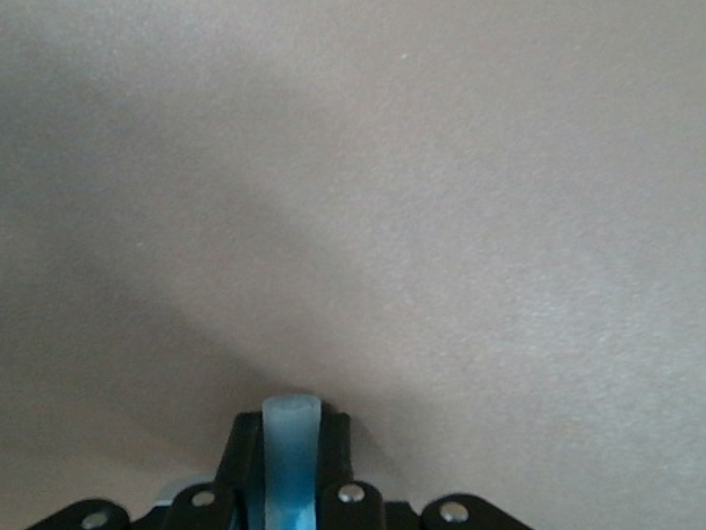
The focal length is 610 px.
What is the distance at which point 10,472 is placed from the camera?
0.155 m

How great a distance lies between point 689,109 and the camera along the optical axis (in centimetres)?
15.8

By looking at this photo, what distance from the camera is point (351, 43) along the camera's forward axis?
151mm

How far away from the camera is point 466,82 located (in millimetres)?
154

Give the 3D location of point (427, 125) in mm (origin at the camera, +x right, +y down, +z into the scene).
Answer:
(19, -36, 154)

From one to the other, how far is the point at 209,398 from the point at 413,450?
0.178 feet

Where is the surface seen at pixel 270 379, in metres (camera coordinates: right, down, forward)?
(-0.021, 0.029, 0.158)

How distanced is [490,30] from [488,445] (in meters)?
0.107

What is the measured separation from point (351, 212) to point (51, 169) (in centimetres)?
7.6

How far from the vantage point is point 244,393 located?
15.8 cm

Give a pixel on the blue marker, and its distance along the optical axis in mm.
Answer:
[289, 507], 145 mm

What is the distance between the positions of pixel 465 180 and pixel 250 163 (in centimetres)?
5.5

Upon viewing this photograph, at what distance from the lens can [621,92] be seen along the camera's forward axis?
0.157m

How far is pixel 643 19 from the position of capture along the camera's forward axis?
0.509 ft

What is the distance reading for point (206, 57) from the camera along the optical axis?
14.9 centimetres
